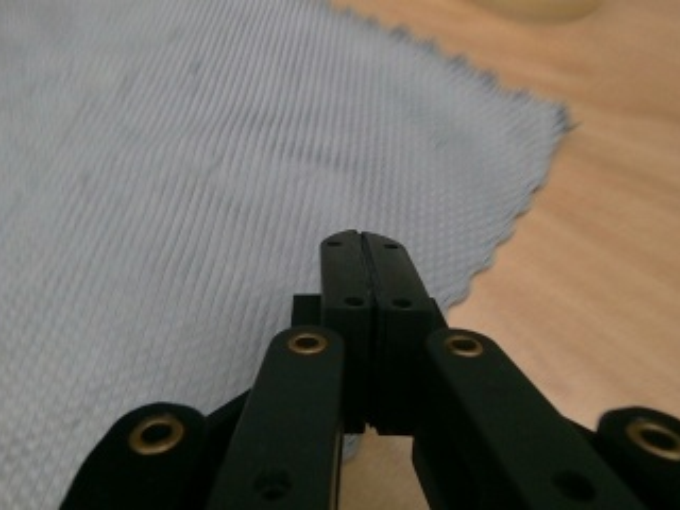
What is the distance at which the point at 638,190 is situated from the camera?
0.16m

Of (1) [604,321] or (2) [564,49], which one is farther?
(2) [564,49]

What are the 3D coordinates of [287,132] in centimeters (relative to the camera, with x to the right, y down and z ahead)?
(-1.8, -4.2, 15.9)

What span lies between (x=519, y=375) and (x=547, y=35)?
0.19 metres

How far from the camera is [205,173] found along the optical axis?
5.78 inches

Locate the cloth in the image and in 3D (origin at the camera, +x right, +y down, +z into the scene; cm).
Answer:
(134,179), at (-6.5, -2.4, 14.4)

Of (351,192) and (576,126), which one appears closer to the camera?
(351,192)

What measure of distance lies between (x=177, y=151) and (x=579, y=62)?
16.4cm

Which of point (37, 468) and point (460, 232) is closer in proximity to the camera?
point (37, 468)

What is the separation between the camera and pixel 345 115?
165mm

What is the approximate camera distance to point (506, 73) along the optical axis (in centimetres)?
18.5

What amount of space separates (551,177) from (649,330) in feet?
0.18

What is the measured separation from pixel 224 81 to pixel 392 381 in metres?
0.14

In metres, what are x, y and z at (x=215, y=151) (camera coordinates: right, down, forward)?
(-0.041, -0.034, 0.151)

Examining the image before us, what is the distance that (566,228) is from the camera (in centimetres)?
14.6

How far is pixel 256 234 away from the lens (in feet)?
0.45

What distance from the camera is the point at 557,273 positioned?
0.14m

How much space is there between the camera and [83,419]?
0.11 m
